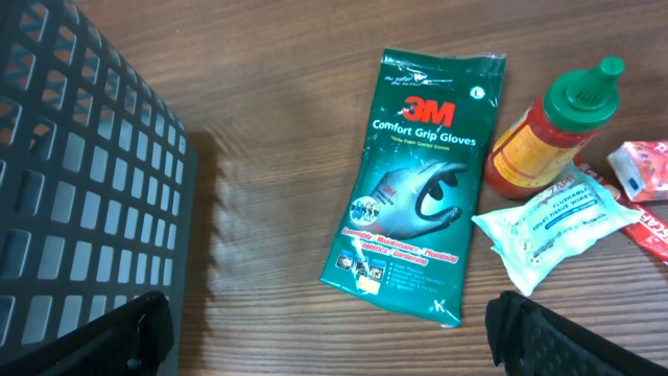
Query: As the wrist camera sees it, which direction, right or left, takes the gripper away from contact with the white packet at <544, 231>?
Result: left
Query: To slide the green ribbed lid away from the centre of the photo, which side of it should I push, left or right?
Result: left
